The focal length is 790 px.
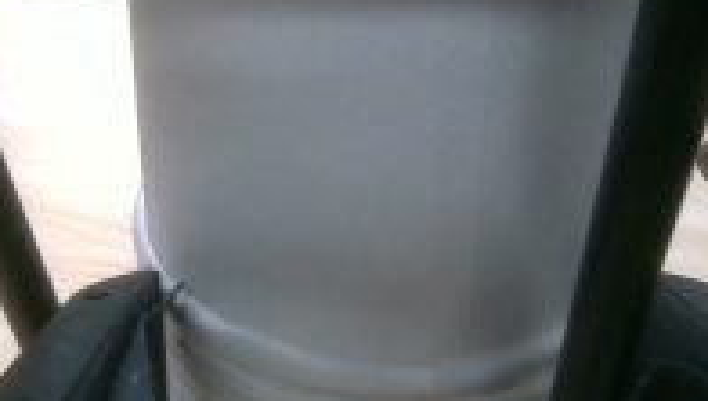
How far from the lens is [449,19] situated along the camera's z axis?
60mm

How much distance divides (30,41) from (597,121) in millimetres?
294

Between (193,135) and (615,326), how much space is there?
0.134 ft

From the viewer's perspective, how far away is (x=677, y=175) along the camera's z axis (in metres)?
0.06

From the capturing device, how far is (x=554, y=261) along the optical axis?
2.96 inches

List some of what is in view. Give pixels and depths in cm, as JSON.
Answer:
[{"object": "white cups", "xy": [384, 149], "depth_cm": 6.6}]

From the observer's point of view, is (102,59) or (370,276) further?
(102,59)

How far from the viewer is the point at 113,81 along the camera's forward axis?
11.26 inches

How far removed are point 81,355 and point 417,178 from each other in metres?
0.04

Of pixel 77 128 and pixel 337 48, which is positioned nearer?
pixel 337 48

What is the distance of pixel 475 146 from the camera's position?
0.07 meters

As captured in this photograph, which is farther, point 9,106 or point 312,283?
point 9,106

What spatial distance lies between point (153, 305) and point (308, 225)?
0.03 m

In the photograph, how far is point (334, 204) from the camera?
0.228ft

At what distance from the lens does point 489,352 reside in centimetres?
7.7

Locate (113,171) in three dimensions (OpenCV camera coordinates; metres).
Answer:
(-0.072, -0.008, 0.235)

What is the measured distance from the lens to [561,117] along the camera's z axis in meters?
0.07

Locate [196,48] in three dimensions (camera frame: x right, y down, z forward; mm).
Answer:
(-14, -13, 69)
